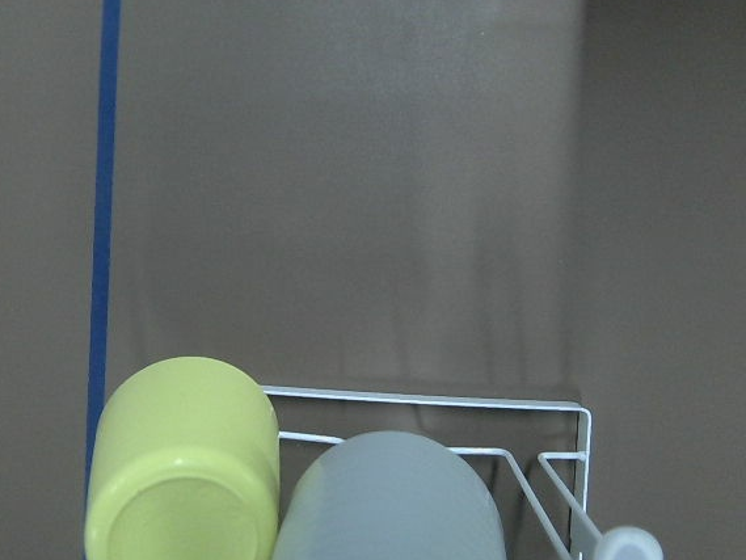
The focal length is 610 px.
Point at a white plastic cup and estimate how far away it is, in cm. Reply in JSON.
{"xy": [392, 539], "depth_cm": 15.6}
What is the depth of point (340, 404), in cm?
33.8
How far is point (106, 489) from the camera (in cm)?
18.2
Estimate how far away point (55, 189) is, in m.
0.342
